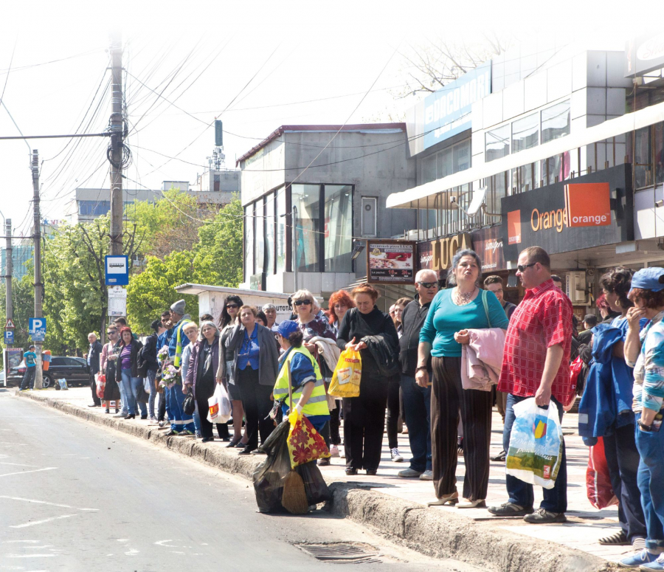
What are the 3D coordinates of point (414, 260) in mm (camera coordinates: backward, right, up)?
(-25344, 2393, 730)

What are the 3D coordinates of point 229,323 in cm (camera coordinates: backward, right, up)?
(-1091, -129, -47)

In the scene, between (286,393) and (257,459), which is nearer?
(286,393)

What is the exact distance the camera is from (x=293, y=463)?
7035mm

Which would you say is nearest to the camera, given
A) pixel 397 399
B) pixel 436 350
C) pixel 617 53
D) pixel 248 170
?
pixel 436 350

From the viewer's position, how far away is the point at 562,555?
4641 millimetres

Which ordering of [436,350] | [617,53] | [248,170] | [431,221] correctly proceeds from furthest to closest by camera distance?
1. [248,170]
2. [431,221]
3. [617,53]
4. [436,350]

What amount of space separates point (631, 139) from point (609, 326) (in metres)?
12.9

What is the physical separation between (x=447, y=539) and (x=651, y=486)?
1.60m

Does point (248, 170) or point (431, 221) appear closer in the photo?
point (431, 221)

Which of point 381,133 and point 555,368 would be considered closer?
point 555,368

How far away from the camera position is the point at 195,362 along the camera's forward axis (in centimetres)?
1173

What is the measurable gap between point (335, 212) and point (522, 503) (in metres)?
25.9

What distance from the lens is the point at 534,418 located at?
17.8 ft

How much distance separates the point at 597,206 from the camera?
1609 centimetres

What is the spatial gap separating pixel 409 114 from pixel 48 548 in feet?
84.9

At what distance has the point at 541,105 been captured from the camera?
19.7 m

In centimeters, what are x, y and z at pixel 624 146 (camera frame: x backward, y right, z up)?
(-1720, 578, 275)

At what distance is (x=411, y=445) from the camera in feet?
26.8

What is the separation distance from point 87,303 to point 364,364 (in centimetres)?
4600

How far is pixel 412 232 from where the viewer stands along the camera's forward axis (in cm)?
2730

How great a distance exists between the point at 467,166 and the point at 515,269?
6.80 metres

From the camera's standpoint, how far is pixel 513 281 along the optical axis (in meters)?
20.8
